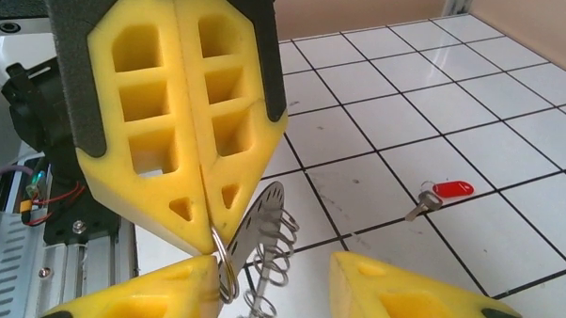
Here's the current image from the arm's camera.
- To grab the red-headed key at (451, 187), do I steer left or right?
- Right
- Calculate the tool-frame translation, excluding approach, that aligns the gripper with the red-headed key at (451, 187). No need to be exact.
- Right: 21 centimeters, down: 17 centimeters
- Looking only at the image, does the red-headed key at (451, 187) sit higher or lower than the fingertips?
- Higher
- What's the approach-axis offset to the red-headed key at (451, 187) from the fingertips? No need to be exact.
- 28 centimeters
